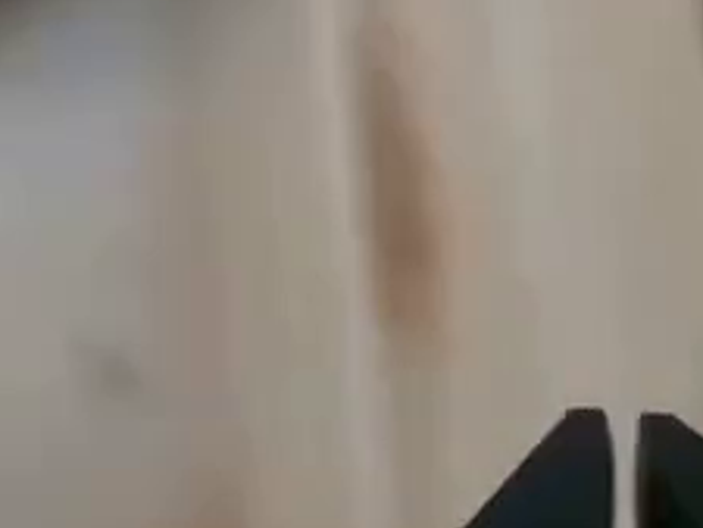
What's the camera's distance to the spot at pixel (388, 435)? Report lengths in inches.
Answer:
8.1 inches.
Looking at this photo, what's the depth of the spot at pixel (292, 273)? Report lengths in inches.
Answer:
8.1 inches.
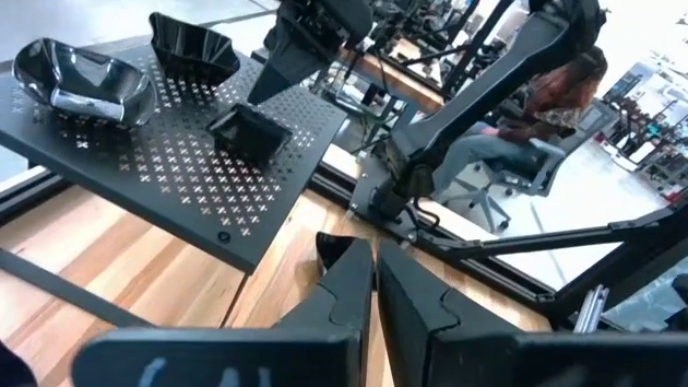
What's the camera's distance to the spot at pixel (217, 261)? Report lengths in inches.
Answer:
16.1 inches.
Looking at this photo, what's the depth of the spot at pixel (113, 359)? Report lengths in inches.
Answer:
1.4 inches.
